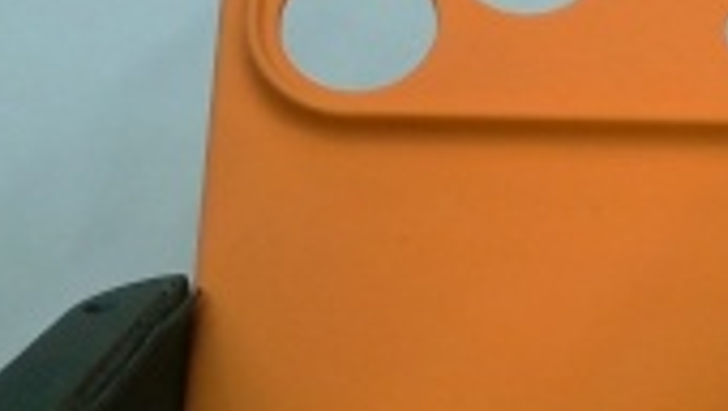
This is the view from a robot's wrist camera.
The case at column 554, row 147 has a depth from the camera of nine centimetres.
From the viewpoint of this photo, the spot at column 460, row 284 is eight centimetres away.
Depth comparison of the spot at column 143, row 122 and the spot at column 378, row 344: the farther is the spot at column 143, row 122.
From the look of it, the spot at column 477, row 378 is eight centimetres from the camera.
The actual distance between the case at column 554, row 147 and the spot at column 57, row 194 is close to fifteen centimetres.
The spot at column 117, row 400 has a depth from the camera of seven centimetres.
The range from the camera to the spot at column 57, row 194 is twenty-one centimetres.
